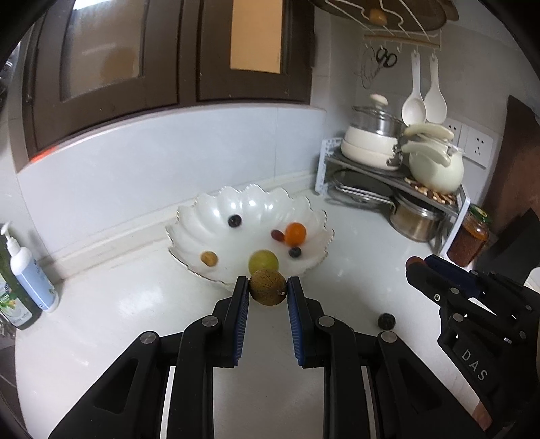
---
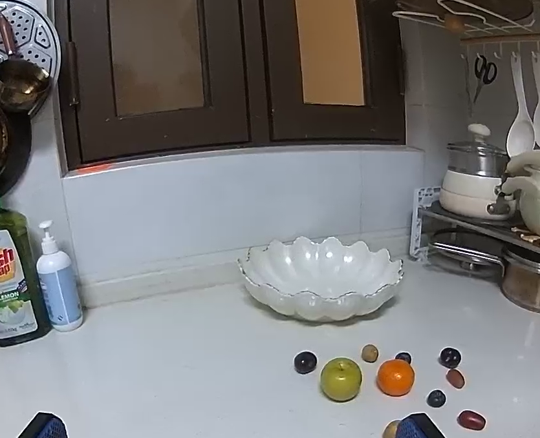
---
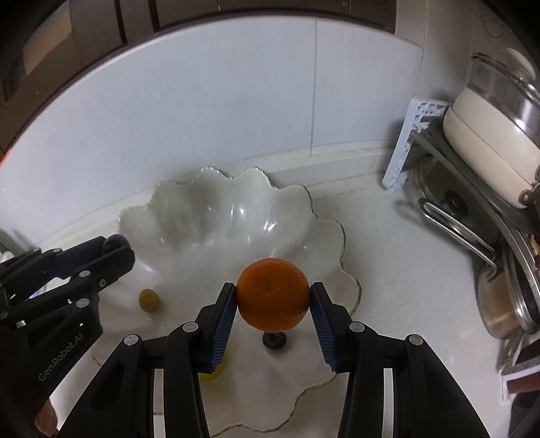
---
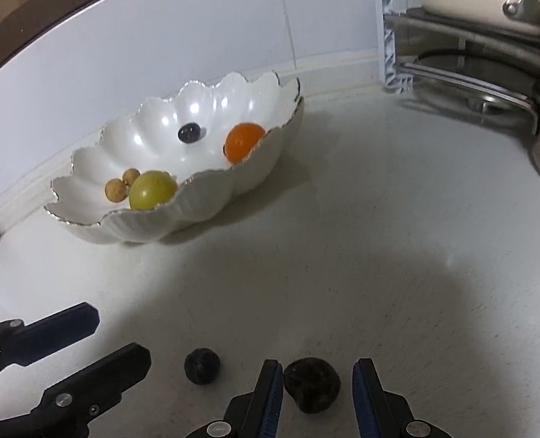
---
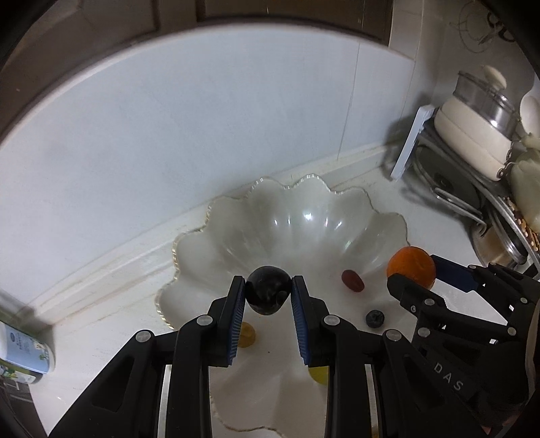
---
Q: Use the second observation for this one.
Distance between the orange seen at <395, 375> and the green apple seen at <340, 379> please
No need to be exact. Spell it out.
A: Seven centimetres.
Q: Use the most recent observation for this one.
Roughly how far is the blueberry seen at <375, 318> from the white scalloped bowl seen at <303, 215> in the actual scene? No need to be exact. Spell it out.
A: Sixteen centimetres.
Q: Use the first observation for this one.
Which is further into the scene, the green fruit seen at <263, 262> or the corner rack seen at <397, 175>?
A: The corner rack.
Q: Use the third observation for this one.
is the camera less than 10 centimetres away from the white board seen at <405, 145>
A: No.
